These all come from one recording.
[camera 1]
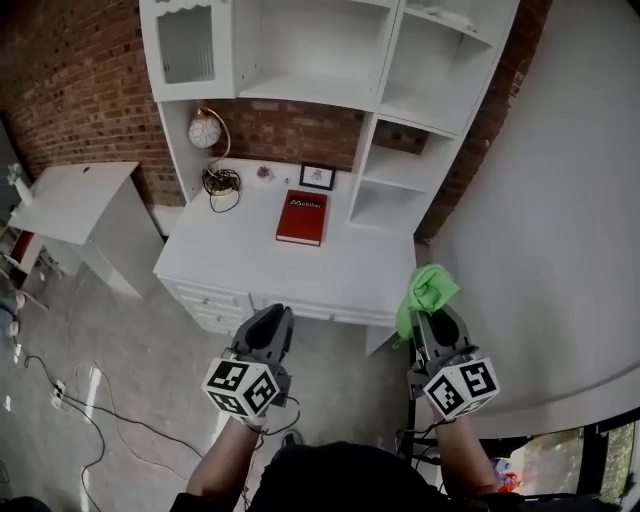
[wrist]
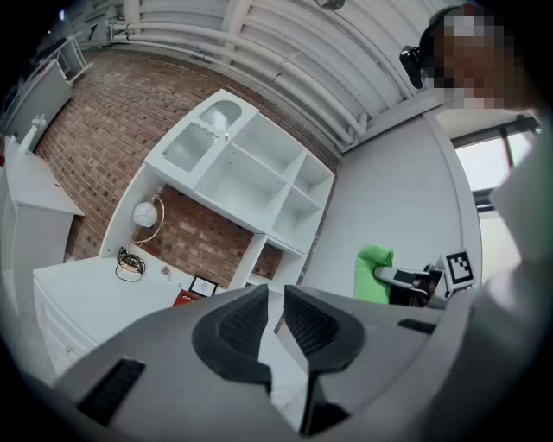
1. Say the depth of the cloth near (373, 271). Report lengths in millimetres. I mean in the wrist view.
212
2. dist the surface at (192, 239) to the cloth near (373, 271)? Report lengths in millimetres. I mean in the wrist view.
933
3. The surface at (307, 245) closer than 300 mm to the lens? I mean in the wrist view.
No
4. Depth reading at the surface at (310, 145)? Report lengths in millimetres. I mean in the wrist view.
1306
